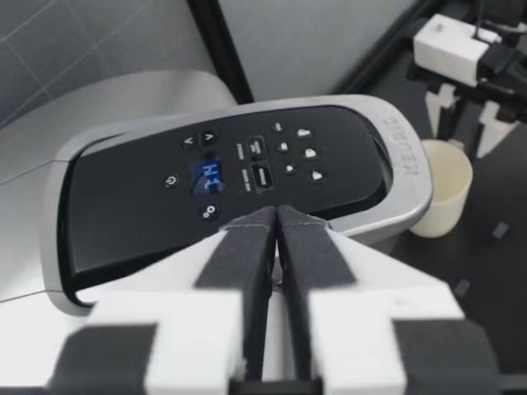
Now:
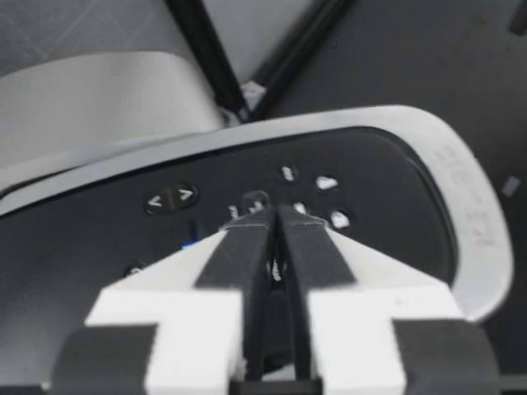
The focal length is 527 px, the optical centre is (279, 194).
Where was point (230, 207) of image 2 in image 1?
[237, 144]
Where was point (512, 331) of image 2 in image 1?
[500, 354]
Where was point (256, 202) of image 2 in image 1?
[255, 142]
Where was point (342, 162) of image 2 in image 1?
[316, 122]
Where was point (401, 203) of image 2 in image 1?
[354, 146]
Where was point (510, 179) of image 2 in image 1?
[497, 226]
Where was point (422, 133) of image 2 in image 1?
[373, 110]
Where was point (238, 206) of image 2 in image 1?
[243, 143]
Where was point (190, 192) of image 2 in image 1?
[212, 136]
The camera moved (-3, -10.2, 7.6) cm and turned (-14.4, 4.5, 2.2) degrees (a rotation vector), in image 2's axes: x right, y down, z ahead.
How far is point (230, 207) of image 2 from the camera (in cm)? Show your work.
Same point in image 1: (237, 144)
Lens distortion: small
With the camera's turn undone = (237, 144) rotated by (14.4, -4.5, -2.2) degrees = (186, 5)
Parallax in y = 5 − 207 = -202 px
Pixels from centre = 5 − 194 = -189 px
Depth = (focal length × move down − pixels from centre × move ahead) / parallax = (527 × (-10.2) − (-189) × 7.6) / (-202) = (-5375.4 − (-1436.4)) / (-202) = -3939 / (-202) = 19.5 cm
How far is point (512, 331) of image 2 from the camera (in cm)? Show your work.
Same point in image 1: (500, 354)
Lens distortion: small
With the camera's turn undone = (500, 354) rotated by (14.4, -4.5, -2.2) degrees = (448, 207)
Parallax in y = 207 − 331 = -124 px
Pixels from centre = 207 − 194 = 13 px
Depth = (focal length × move down − pixels from centre × move ahead) / parallax = (527 × (-10.2) − 13 × 7.6) / (-124) = (-5375.4 − 98.8) / (-124) = -5474.2 / (-124) = 44.1 cm
